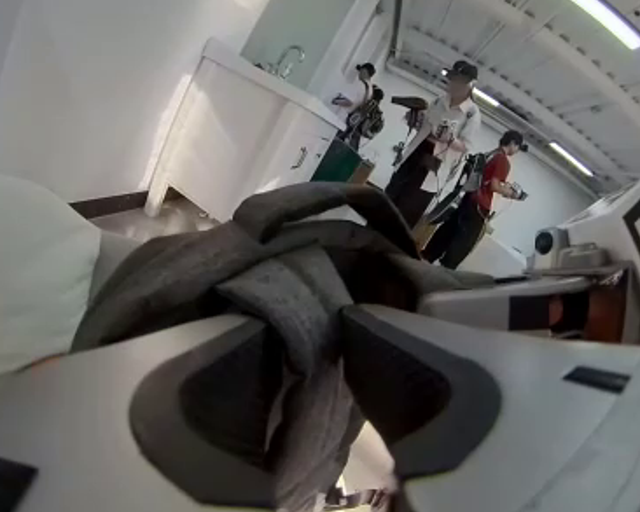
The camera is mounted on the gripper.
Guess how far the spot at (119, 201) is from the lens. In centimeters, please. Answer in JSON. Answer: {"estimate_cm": 89.0}
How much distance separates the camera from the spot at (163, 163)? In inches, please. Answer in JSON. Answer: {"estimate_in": 37.0}
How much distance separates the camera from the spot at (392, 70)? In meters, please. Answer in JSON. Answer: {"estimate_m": 3.932}
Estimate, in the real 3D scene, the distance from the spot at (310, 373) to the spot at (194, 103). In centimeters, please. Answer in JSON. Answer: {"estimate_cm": 106.9}
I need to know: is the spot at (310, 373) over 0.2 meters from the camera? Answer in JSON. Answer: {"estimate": false}
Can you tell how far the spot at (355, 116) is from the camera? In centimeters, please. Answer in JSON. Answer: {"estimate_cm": 270.0}
